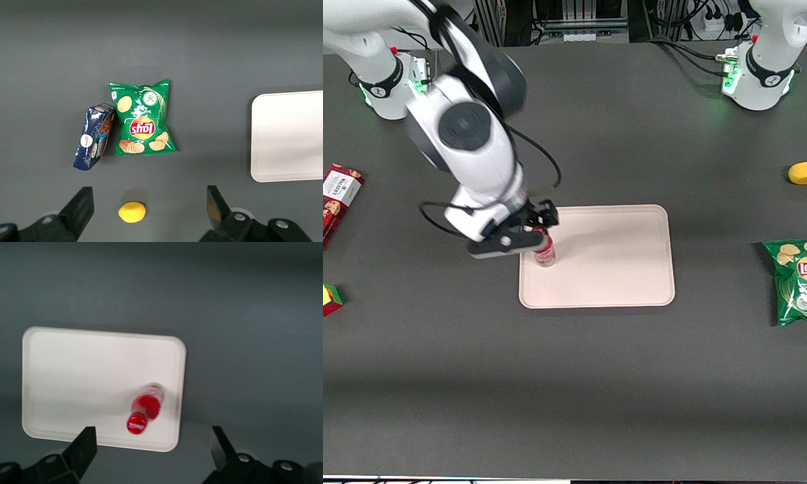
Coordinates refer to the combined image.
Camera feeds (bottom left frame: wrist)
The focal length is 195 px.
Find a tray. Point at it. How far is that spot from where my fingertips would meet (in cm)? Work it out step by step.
Where the fingertips would meet: at (151, 430), depth ≈ 15.5 cm
Tray: at (75, 379), depth ≈ 43.5 cm
Ahead = object depth - fingertip depth = 43.5 - 15.5 = 28.0 cm
Right of the fingertips ≈ -18.7 cm
Down from the fingertips ≈ -1.8 cm
Straight-line distance = sqrt(ahead^2 + right^2 + down^2) = sqrt(28.0^2 + (-18.7)^2 + (-1.8)^2) = 33.7 cm
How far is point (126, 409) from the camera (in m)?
0.437
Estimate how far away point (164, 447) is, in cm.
44.0
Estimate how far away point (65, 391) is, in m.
0.439
